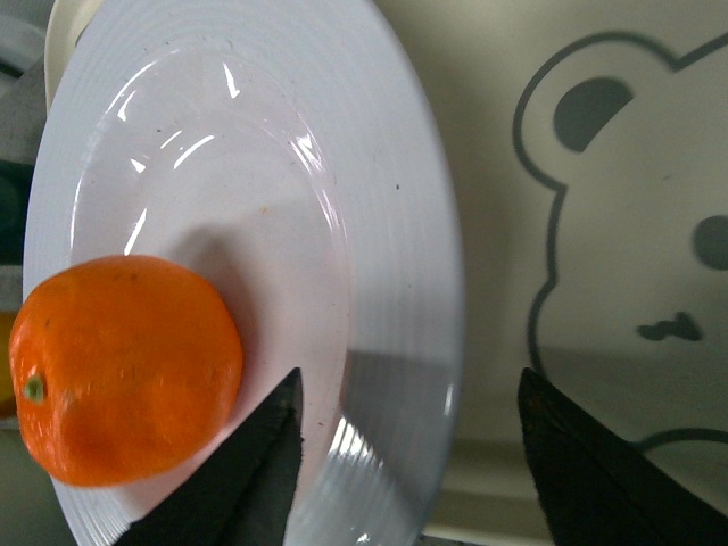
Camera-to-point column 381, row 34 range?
Roughly 98 millimeters from the viewpoint.
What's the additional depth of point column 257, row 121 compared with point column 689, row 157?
62 millimeters more distance.
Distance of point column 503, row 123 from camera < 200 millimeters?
Yep.
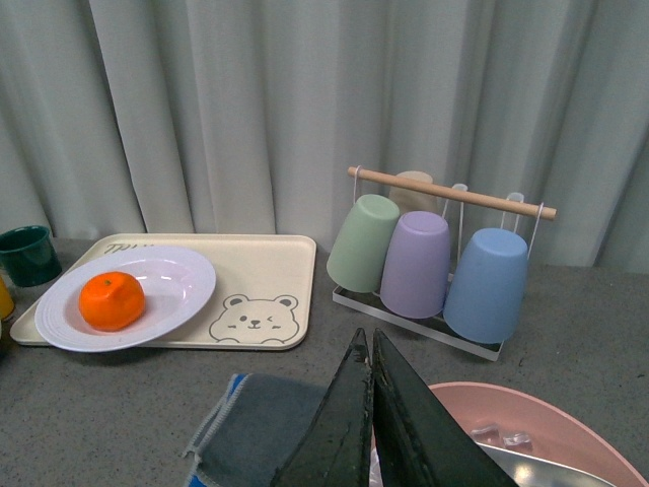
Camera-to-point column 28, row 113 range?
Roughly 625 millimeters from the viewpoint.
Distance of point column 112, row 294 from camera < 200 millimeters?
Nope.
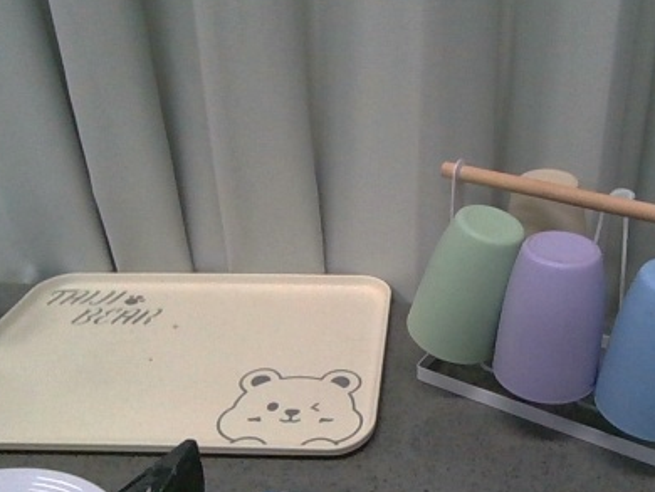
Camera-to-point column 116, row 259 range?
Roughly 751 millimeters from the viewpoint.
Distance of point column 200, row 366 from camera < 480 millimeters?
Nope.
